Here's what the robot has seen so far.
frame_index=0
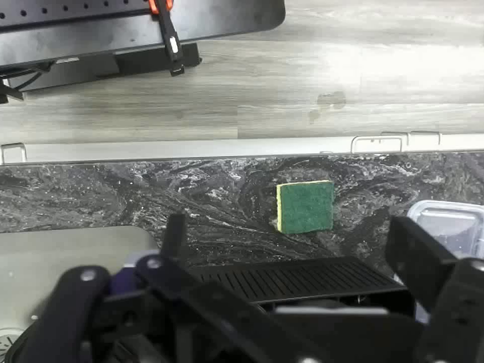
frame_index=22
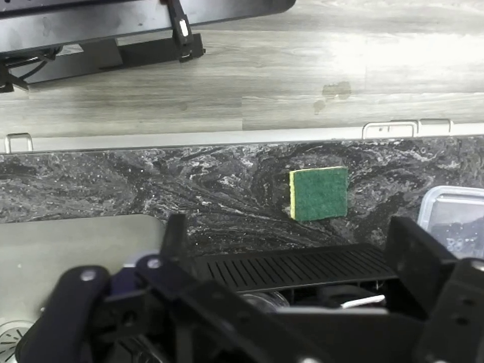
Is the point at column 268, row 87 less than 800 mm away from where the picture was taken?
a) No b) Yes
a
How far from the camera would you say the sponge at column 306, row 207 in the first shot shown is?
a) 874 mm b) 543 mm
b
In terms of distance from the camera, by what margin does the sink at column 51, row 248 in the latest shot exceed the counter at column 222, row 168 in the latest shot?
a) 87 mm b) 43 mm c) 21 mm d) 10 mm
a
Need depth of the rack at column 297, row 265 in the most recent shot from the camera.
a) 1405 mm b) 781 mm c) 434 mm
c
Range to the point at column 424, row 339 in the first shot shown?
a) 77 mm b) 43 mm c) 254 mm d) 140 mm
a
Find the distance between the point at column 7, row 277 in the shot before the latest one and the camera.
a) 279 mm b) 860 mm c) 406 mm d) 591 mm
d
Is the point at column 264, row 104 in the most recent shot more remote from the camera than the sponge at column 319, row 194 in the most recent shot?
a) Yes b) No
a
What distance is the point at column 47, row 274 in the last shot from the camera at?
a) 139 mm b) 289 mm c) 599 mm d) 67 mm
c
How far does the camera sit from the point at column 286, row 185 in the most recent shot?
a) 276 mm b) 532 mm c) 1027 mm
b
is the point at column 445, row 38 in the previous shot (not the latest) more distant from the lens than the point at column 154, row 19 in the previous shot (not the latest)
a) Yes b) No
a
